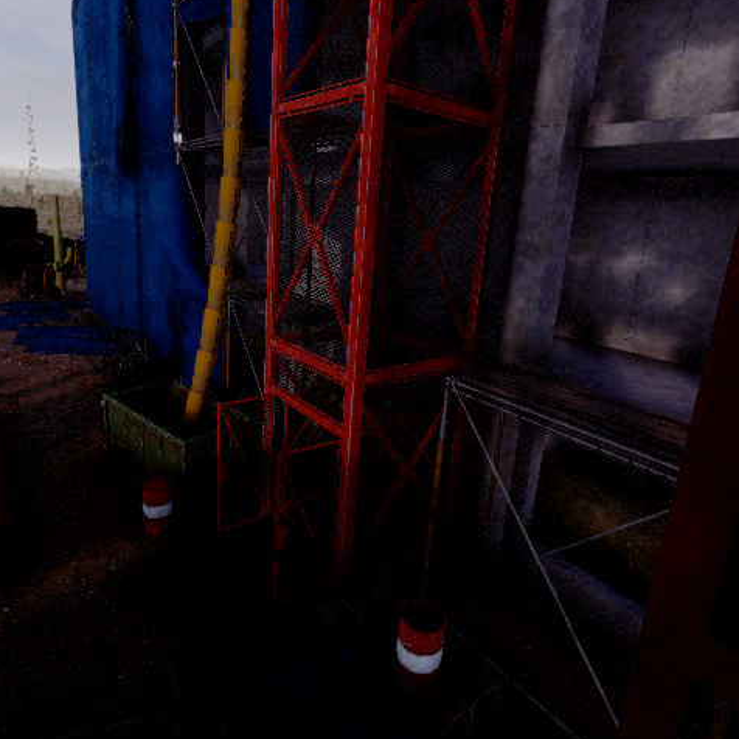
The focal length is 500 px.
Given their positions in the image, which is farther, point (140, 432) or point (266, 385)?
point (140, 432)

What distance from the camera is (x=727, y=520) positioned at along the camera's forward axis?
9.48ft

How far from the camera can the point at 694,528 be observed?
9.94 feet

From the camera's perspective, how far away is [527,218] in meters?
7.88

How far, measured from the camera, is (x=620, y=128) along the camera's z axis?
687 cm

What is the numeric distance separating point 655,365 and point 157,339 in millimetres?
16302

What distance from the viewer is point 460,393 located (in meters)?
7.26

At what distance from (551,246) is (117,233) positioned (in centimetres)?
2043

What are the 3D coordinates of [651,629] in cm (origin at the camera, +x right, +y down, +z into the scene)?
(182, 166, 333)

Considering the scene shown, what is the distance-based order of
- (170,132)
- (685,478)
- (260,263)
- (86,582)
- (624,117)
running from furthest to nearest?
(260,263) > (170,132) > (624,117) > (86,582) > (685,478)

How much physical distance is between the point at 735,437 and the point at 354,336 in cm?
494

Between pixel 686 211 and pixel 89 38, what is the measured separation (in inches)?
1027

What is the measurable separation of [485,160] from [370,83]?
2.78m

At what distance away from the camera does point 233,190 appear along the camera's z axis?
10.8 meters

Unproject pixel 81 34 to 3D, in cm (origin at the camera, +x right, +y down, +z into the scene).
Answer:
(-1413, -1647, 2327)

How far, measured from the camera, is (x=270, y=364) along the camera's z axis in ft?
30.7

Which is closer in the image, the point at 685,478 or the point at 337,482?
the point at 685,478

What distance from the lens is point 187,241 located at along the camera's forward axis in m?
14.6

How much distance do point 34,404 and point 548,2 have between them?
657 inches

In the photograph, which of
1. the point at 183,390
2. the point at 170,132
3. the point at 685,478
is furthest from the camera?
the point at 170,132

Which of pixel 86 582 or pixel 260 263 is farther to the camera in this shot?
pixel 260 263

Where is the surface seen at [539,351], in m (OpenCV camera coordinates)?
(2.85, -0.33, 8.35)

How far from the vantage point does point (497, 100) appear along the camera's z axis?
7.61 metres
